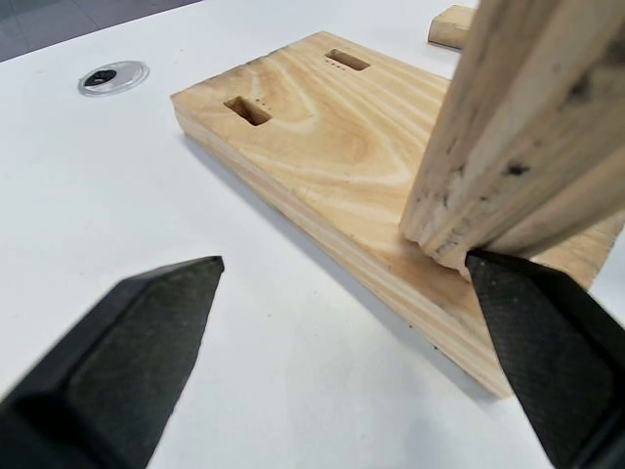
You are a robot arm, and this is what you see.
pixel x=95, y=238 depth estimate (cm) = 17.2
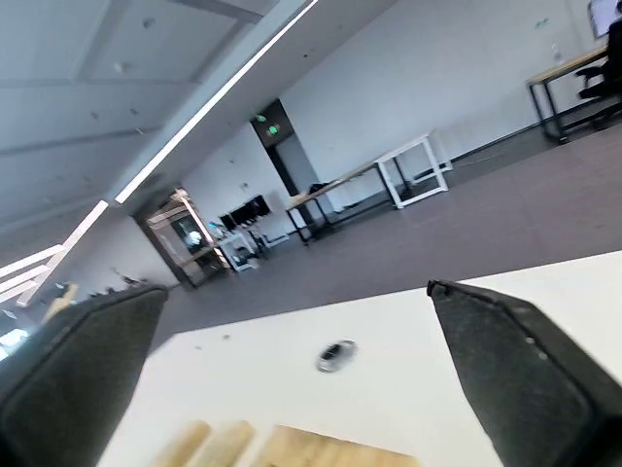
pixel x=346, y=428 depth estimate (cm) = 26.7
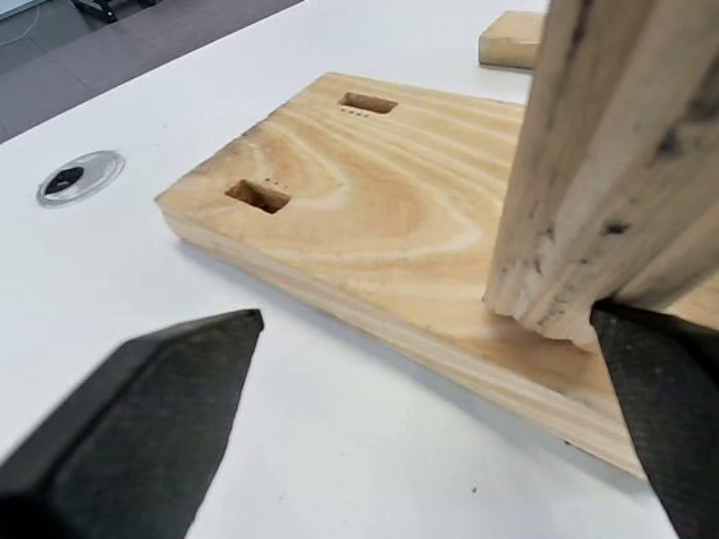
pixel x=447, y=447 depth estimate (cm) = 14.1
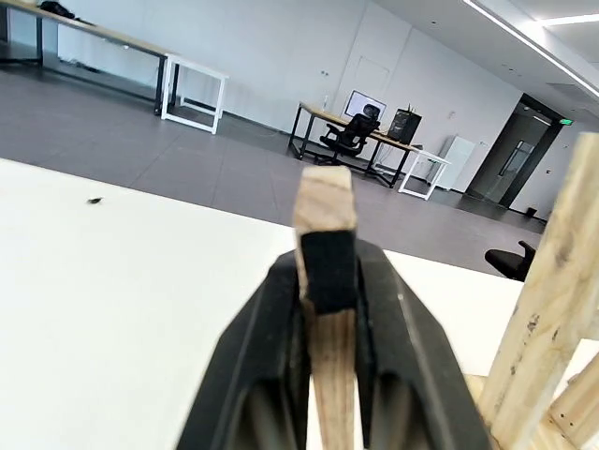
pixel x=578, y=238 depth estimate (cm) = 18.3
